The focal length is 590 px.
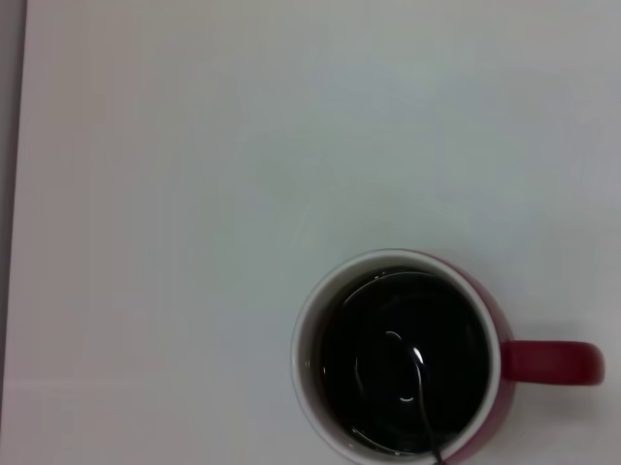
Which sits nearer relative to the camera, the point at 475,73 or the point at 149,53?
the point at 475,73

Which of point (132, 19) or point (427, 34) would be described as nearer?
point (427, 34)

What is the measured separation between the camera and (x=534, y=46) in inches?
12.35

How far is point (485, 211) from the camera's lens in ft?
0.994

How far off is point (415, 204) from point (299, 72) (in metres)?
0.108

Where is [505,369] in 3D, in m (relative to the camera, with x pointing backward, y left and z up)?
(-0.220, -0.074, -0.050)

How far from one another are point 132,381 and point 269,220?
0.397 ft

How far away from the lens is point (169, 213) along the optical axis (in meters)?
0.356

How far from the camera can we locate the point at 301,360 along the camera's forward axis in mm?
226

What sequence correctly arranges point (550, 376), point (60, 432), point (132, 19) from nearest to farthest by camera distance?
point (550, 376), point (60, 432), point (132, 19)

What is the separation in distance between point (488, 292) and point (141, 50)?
264mm

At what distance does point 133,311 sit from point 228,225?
0.076 metres

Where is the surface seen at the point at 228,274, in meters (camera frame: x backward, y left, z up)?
(-0.337, 0.043, -0.023)

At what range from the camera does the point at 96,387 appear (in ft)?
1.134

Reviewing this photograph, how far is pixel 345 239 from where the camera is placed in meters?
0.321

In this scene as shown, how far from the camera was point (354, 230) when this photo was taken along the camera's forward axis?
0.321 meters

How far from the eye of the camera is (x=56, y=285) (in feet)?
1.210

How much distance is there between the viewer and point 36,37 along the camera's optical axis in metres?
0.417

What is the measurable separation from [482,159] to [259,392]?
0.560 feet

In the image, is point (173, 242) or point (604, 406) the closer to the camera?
point (604, 406)

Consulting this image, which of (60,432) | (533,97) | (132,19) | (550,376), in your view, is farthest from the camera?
(132,19)

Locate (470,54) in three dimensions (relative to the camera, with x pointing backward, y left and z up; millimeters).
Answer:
(-323, -90, 98)

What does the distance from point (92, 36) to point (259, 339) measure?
0.783ft
